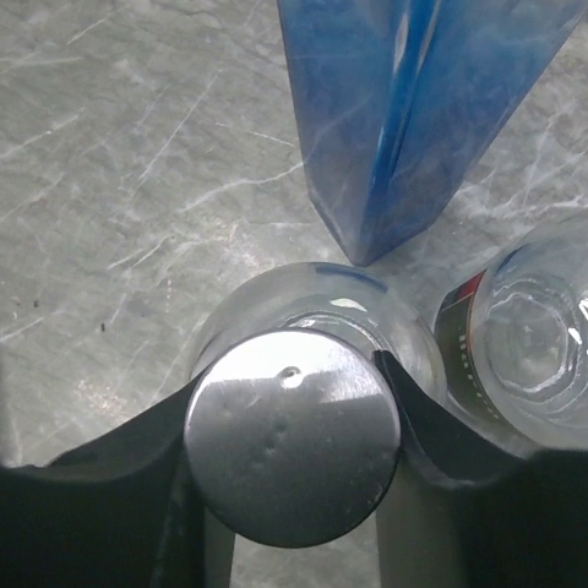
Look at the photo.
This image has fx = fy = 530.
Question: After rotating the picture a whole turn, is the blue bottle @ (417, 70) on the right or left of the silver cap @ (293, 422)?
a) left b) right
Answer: b

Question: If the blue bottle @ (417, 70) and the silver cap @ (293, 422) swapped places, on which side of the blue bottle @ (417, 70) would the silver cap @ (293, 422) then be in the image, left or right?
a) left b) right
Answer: b

